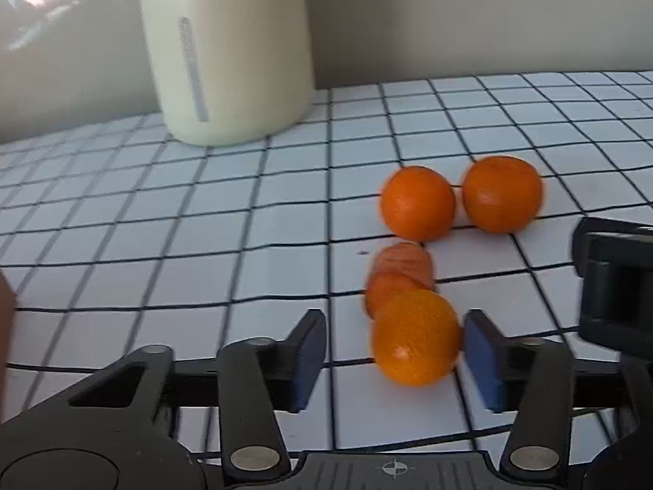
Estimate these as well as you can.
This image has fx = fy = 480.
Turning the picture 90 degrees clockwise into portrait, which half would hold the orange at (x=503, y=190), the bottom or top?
bottom

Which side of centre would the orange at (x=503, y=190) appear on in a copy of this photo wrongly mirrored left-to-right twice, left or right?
right

